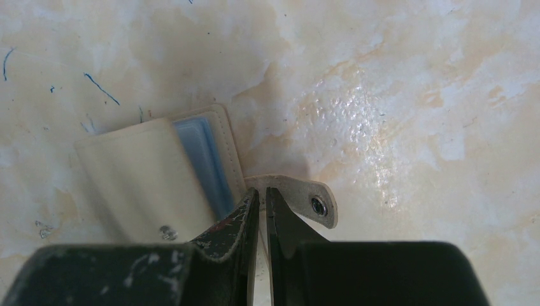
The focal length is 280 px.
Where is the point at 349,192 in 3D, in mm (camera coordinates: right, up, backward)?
(42, -20, -148)

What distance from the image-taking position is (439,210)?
14.6 centimetres

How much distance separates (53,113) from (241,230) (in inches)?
5.44

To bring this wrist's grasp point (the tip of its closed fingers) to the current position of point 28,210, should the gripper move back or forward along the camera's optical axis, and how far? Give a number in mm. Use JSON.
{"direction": "forward", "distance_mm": 20}

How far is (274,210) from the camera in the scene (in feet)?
0.36

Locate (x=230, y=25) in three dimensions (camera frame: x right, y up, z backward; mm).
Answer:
(-20, 63, -134)

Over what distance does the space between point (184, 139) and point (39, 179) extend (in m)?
0.10

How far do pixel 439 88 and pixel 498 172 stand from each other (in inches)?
2.11

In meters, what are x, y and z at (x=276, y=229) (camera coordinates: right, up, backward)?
(0.002, -0.024, -0.089)

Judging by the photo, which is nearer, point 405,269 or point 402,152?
point 405,269

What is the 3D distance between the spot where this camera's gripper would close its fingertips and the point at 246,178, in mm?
12

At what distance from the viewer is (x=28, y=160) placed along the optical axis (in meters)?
0.16

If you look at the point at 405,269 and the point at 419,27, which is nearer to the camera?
the point at 405,269

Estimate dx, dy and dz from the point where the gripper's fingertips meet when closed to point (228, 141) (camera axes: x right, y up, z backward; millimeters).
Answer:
(-18, 28, 3)

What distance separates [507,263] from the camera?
0.15 m

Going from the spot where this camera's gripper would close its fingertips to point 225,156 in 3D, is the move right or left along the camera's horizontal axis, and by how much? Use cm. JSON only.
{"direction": "left", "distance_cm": 2.0}

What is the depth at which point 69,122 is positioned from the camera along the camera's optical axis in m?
0.15

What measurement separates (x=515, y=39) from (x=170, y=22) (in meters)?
0.16

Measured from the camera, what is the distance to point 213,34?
136mm

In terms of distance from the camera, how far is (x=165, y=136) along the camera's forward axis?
5.67 inches

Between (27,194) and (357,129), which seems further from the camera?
(27,194)

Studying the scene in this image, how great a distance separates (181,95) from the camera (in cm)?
14.5

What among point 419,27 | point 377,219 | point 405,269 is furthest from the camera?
point 377,219

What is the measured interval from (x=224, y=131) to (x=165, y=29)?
5.8 centimetres

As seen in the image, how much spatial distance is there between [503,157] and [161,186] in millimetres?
178

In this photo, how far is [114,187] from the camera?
15.3 centimetres

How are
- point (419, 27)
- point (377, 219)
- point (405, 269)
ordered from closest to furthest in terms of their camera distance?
point (405, 269)
point (419, 27)
point (377, 219)
